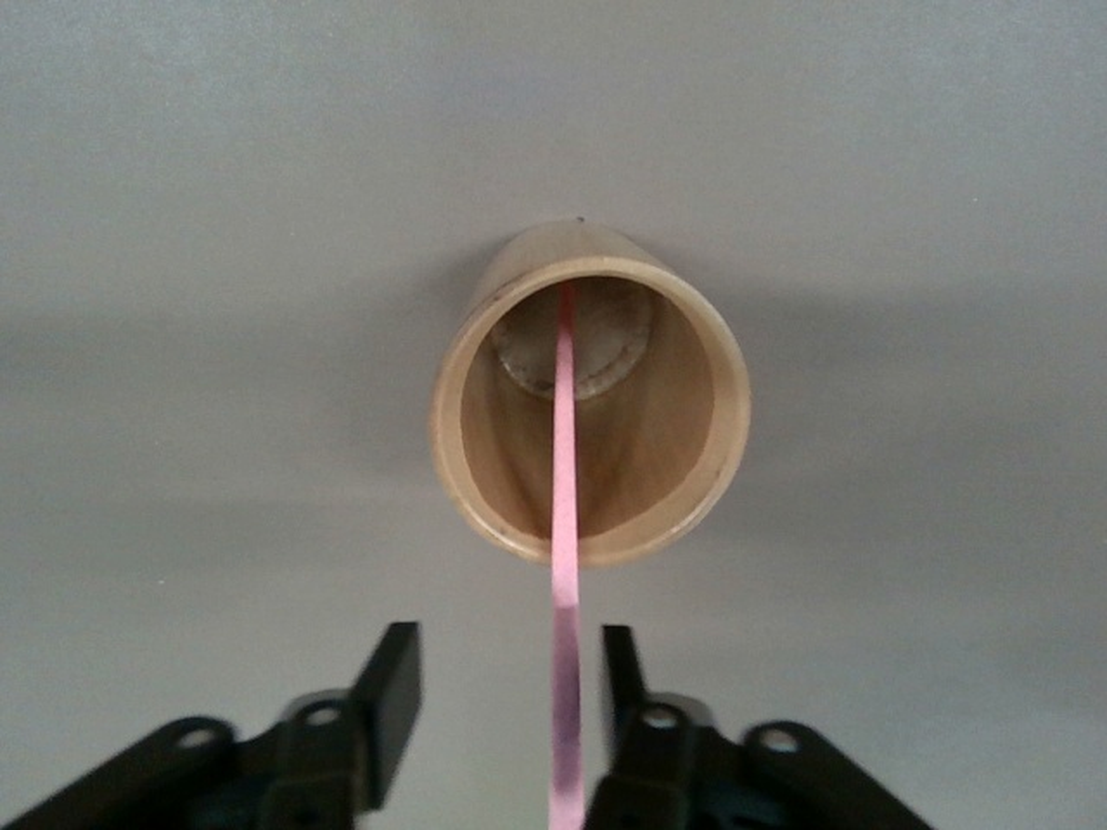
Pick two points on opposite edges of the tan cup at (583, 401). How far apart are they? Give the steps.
Physical size: about 7.8 cm
Edge pixels: (455, 338), (732, 476)
Size in pixels = sqrt((732 - 455)^2 + (476 - 338)^2) = 309 px
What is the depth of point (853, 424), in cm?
30.5
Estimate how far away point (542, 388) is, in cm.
28.5
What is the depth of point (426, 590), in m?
0.330
